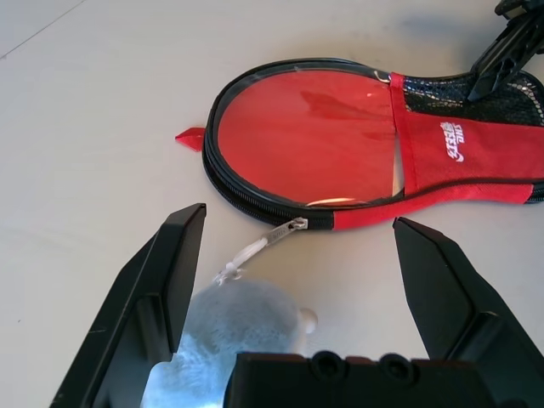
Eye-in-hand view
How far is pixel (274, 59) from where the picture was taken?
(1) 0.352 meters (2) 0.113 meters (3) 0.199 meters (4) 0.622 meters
1
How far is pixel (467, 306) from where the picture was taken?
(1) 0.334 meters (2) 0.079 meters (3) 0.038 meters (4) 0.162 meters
2
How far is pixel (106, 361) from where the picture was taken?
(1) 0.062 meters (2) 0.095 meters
1
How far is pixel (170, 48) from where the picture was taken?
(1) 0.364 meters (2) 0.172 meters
1
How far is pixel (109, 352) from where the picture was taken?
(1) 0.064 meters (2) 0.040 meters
1
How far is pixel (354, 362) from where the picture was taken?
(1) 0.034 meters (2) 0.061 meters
2
